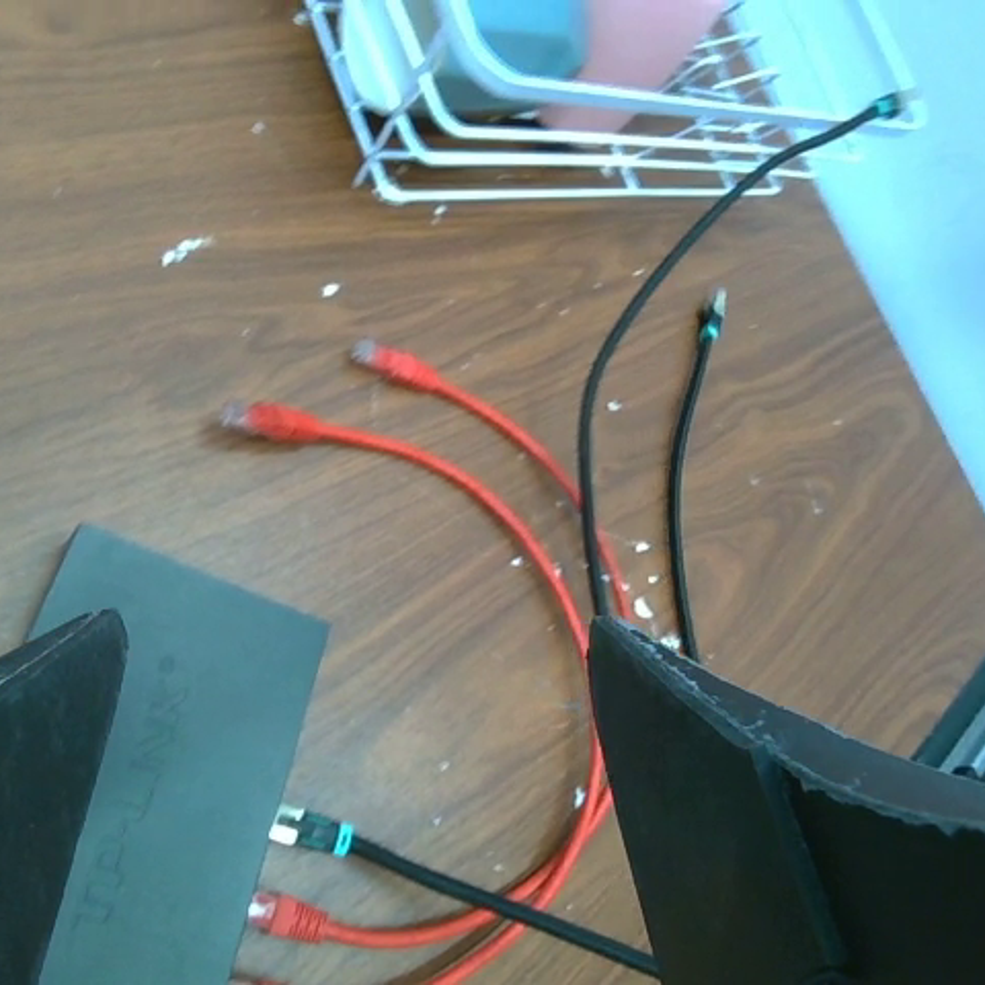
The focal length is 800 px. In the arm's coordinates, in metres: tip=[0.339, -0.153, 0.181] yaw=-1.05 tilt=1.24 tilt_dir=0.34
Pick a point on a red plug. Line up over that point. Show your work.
Red plug: pixel (282, 914)
Going straight down, the gripper lands at: (167, 705)
Error right in the image ≈ 0.049 m
Error up in the image ≈ -0.068 m
Image right, in the arm's axes = (cos(yaw), sin(yaw)) = (cos(-1.05), sin(-1.05)) = (0.498, -0.867)
Image up, in the arm's axes = (-sin(yaw), cos(yaw)) = (0.867, 0.498)
Move = error right × image right + error up × image up = 0.049 × (0.498, -0.867) + (-0.068) × (0.867, 0.498) = (-0.035, -0.076) m
Goal = tip + move = (0.339, -0.153) + (-0.035, -0.076) = (0.304, -0.229) m
Length of the move = √((-0.035)² + (-0.076)²) = 0.084 m
Lined up before moving (within 0.02 m)? 0.084 ≥ 0.02, so no
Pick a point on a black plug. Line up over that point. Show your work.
Black plug: pixel (302, 832)
Going straight down, the gripper lands at: (167, 705)
Error right in the image ≈ 0.054 m
Error up in the image ≈ -0.041 m
Image right, in the arm's axes = (cos(yaw), sin(yaw)) = (cos(-1.05), sin(-1.05)) = (0.498, -0.867)
Image up, in the arm's axes = (-sin(yaw), cos(yaw)) = (0.867, 0.498)
Move = error right × image right + error up × image up = 0.054 × (0.498, -0.867) + (-0.041) × (0.867, 0.498) = (-0.009, -0.067) m
Goal = tip + move = (0.339, -0.153) + (-0.009, -0.067) = (0.330, -0.220) m
Length of the move = √((-0.009)² + (-0.067)²) = 0.068 m
Lined up before moving (within 0.02 m)? 0.068 ≥ 0.02, so no
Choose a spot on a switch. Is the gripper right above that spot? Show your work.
Switch: pixel (169, 719)
Going straight down, the gripper lands at: (167, 705)
Error right in the image ≈ 0.002 m
Error up in the image ≈ -0.005 m
Image right, in the arm's axes = (cos(yaw), sin(yaw)) = (cos(-1.05), sin(-1.05)) = (0.498, -0.867)
Image up, in the arm's axes = (-sin(yaw), cos(yaw)) = (0.867, 0.498)
Move = error right × image right + error up × image up = 0.002 × (0.498, -0.867) + (-0.005) × (0.867, 0.498) = (-0.003, -0.004) m
Goal = tip + move = (0.339, -0.153) + (-0.003, -0.004) = (0.336, -0.157) m
Length of the move = √((-0.003)² + (-0.004)²) = 0.005 m
Lined up (within 0.02 m)? 0.005 < 0.02, so yes
